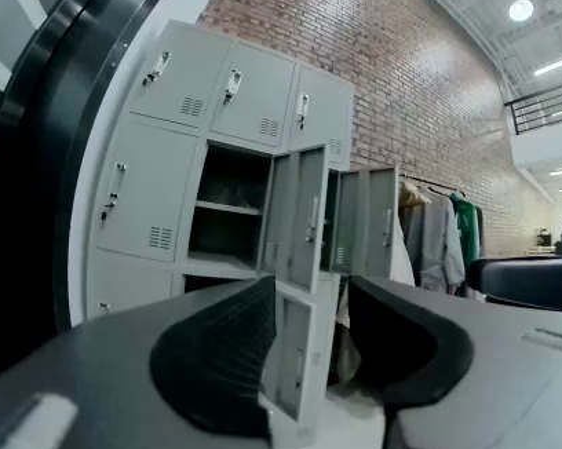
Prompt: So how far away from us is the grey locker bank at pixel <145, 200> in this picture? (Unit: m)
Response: 0.635 m

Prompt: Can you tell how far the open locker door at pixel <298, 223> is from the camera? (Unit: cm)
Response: 62.1 cm

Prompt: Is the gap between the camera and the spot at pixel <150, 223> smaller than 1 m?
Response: Yes

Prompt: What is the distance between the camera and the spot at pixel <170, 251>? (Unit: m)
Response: 0.670 m

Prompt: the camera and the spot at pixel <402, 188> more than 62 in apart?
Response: No

